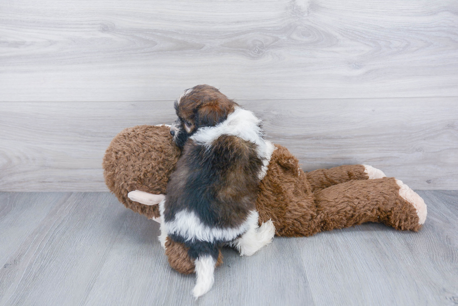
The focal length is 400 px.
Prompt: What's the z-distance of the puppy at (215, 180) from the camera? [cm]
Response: 50.6 cm

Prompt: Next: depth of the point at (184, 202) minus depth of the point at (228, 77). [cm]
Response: -12.3 cm

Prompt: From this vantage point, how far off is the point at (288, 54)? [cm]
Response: 62.7 cm

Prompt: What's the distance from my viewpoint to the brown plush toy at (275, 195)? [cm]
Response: 59.1 cm

